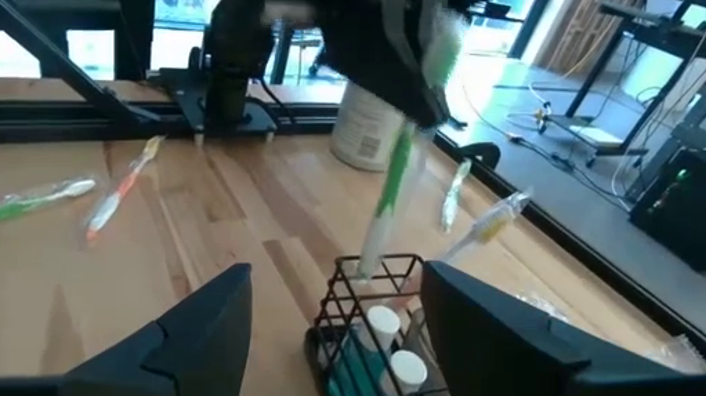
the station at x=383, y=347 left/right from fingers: right 4.0 cm
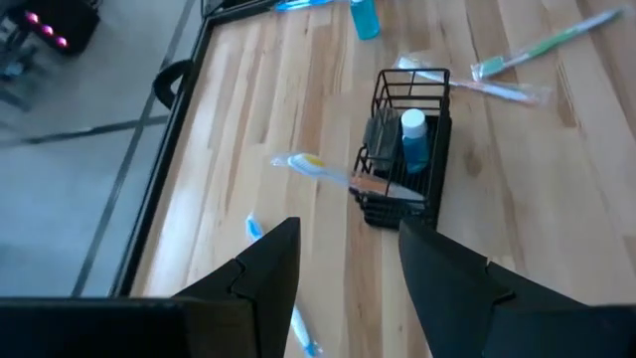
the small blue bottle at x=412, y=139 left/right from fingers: right 8.4 cm
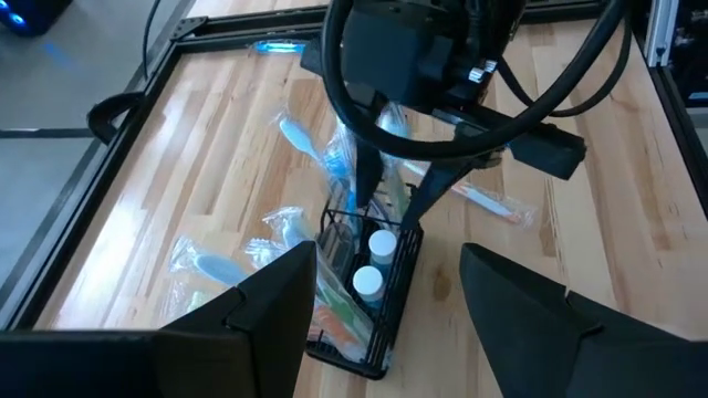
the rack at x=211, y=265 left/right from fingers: left 9.7 cm
